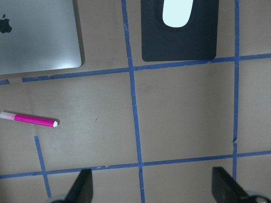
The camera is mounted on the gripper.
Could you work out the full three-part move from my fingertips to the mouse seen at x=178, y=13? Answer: 3 inches right, then 9 inches up, then 11 inches forward
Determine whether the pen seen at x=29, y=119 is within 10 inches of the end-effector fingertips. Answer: no
